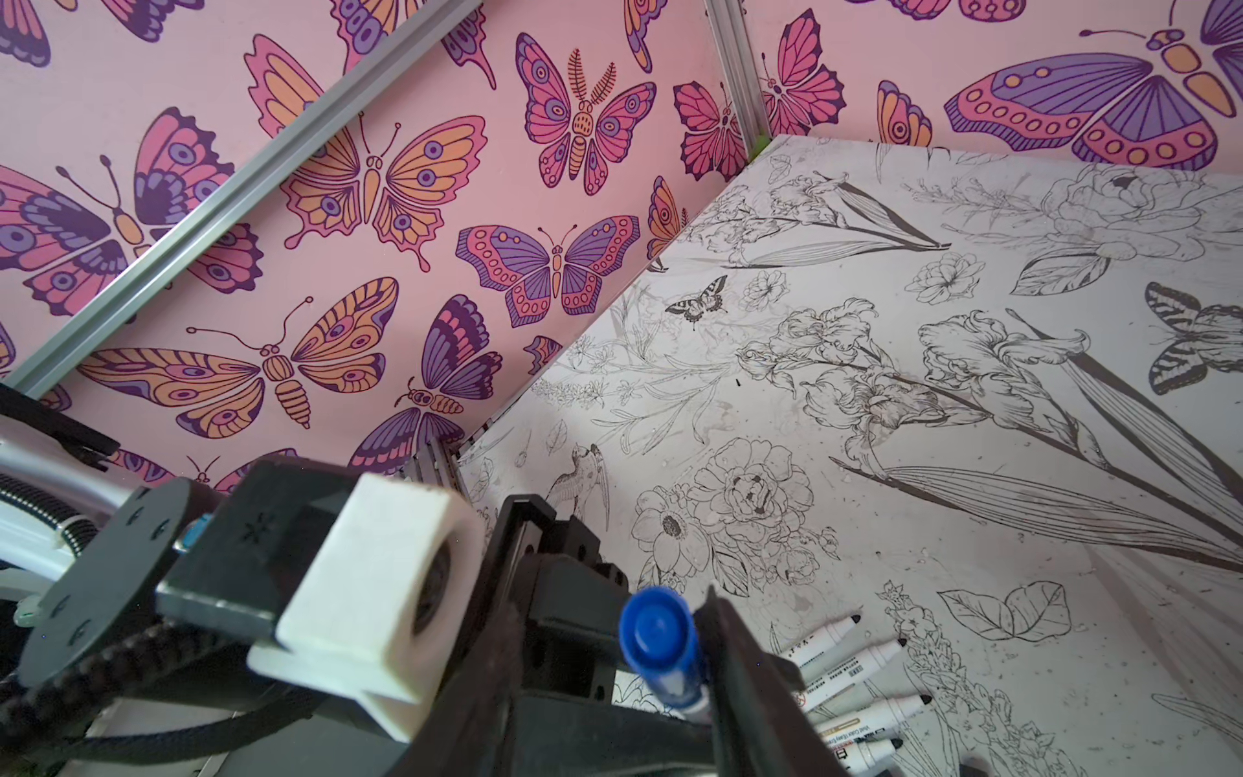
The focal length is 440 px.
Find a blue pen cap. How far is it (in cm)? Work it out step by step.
Pixel: (658, 635)
Edge pixels: (623, 655), (697, 641)
Size in the image = √((697 - 623)² + (655 - 641)²) = 75 px
True size ≈ 1.4 cm
Depth = focal length · true size / size in the image = 440 · 1.4 / 75 = 8.2 cm
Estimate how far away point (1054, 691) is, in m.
0.25
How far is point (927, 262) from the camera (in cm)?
44.7
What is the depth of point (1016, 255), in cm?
40.4
